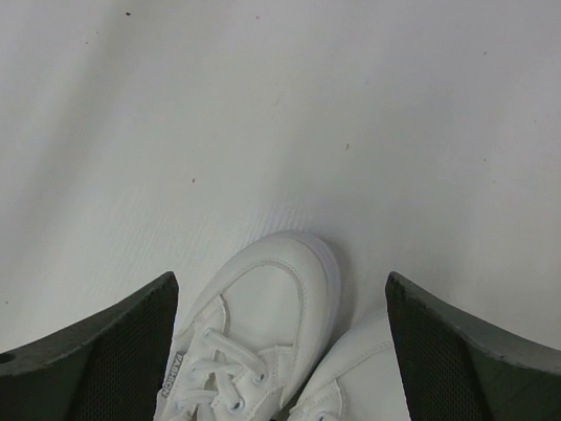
Q1. What forward advance puts the fingertips level with the white sneaker @ (250, 339)?
A1. Roughly 0.019 m.

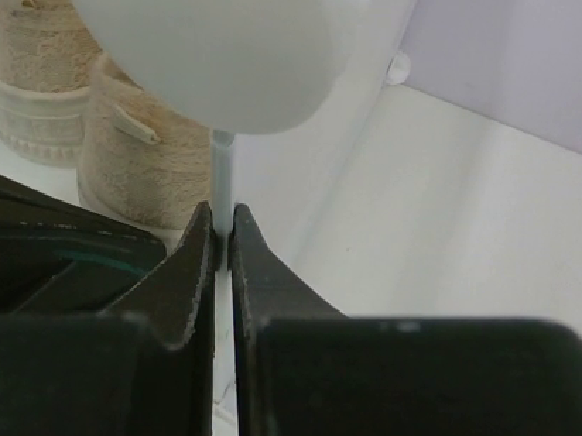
Q2. What forward advance puts the fingertips level with the white sneaker @ (40, 52)?
A2. Roughly 0.080 m.

